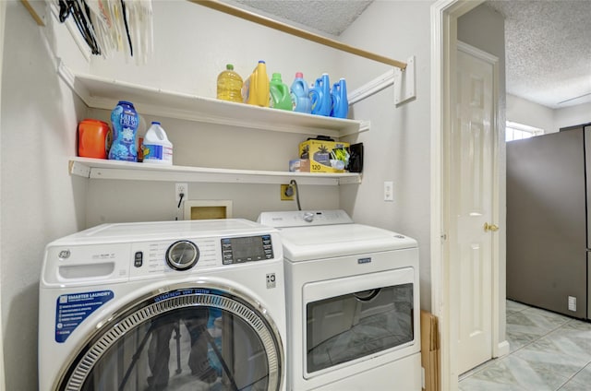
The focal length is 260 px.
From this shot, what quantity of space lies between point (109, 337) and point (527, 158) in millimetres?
3777

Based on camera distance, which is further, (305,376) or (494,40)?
(494,40)

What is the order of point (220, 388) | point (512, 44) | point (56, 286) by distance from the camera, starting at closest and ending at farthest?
point (56, 286) < point (220, 388) < point (512, 44)

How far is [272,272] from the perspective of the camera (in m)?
0.98

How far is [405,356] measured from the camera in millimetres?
1244

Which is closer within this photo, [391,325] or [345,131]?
[391,325]

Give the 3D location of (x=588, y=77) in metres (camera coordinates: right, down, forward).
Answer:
(3.59, -1.44, 3.21)

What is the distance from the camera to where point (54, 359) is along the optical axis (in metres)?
0.71

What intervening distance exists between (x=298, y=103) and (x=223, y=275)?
1.23m

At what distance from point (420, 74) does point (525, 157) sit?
2321 millimetres

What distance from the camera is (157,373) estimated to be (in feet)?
2.76

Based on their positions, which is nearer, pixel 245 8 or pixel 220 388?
pixel 220 388

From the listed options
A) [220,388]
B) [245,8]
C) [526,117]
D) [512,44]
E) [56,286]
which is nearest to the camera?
[56,286]

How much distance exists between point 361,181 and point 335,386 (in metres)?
1.22

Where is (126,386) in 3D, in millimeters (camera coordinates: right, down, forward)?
(-514, 581, 794)

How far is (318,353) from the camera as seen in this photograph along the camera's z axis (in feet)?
3.55

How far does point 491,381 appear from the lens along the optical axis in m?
1.68

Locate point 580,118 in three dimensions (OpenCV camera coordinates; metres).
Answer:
(4.53, -1.22, 4.16)

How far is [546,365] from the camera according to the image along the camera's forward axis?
181 cm

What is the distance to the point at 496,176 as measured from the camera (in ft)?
6.21

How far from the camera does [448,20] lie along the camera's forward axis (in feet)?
4.37

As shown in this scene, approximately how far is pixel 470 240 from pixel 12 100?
2310mm

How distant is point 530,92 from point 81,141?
16.8 ft
